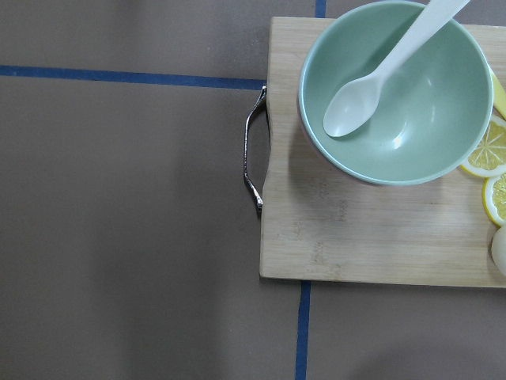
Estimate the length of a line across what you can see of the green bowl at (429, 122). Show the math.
Actual size ≈ 13.6 cm
Edges: (310, 51), (480, 136)
Size in the image = sqrt((480 - 310)^2 + (136 - 51)^2) = 190 px
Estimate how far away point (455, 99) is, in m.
0.283
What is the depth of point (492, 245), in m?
0.325
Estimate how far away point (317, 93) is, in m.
0.291
